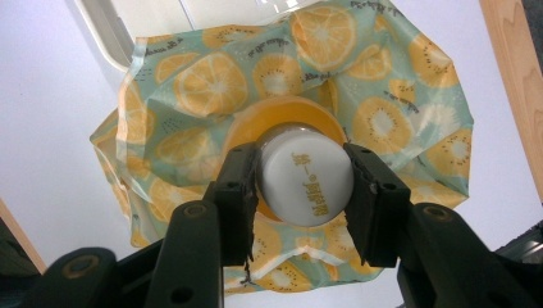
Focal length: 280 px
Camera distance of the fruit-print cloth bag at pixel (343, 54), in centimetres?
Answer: Estimated at 20.9 centimetres.
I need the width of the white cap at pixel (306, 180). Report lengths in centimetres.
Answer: Approximately 3.1 centimetres.
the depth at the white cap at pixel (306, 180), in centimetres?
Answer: Depth: 8.9 centimetres.
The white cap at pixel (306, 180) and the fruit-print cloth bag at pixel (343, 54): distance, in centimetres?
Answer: It comes to 15.2 centimetres.
